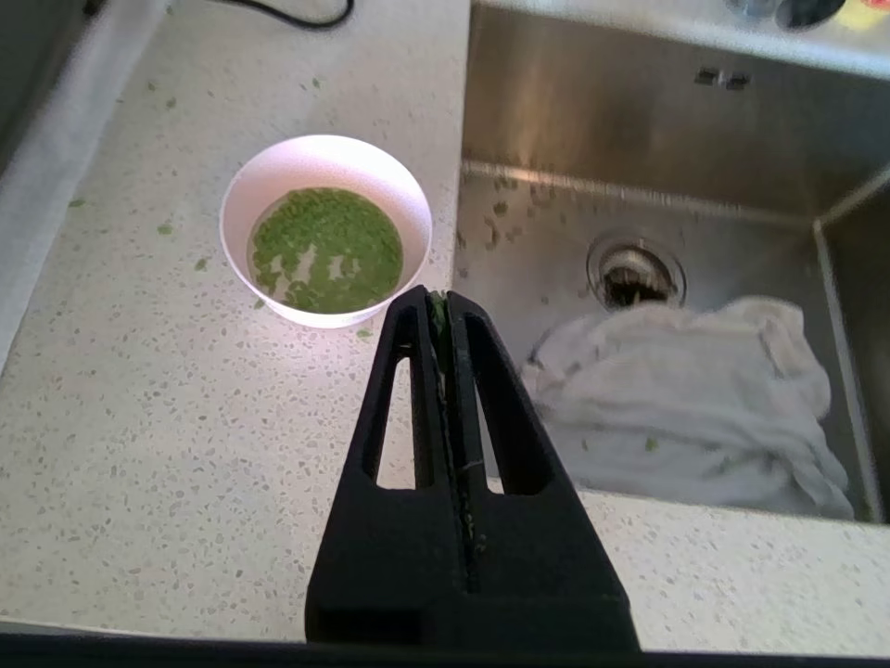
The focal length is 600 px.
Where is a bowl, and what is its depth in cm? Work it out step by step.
Position in the image: (325, 175)
Opposite edges: (248, 288), (402, 166)
Span in pixels = √((402 − 248)² + (288 − 166)²) = 196 px
Actual span ≈ 11.8 cm
Depth = focal length × actual span ÷ span in pixels = 600 × 11.8 ÷ 196 = 36.1 cm
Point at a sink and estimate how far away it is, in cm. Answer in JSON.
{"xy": [646, 129], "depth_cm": 60.4}
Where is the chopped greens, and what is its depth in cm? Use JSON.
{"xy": [327, 245], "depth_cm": 37.3}
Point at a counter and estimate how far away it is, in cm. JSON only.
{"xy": [173, 409], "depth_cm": 34.0}
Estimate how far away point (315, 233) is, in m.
0.375
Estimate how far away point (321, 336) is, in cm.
36.4
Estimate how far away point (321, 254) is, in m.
0.372
